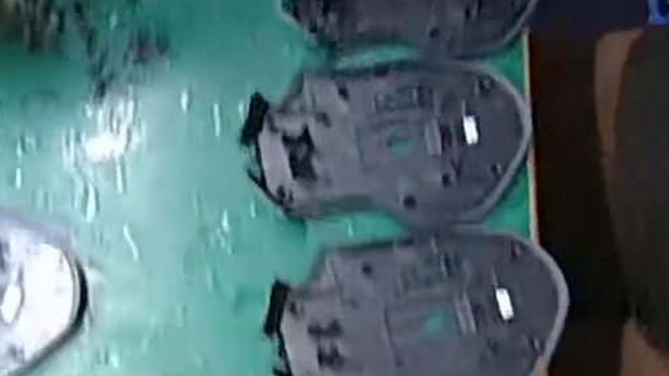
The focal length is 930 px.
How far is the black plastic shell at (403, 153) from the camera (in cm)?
38.7
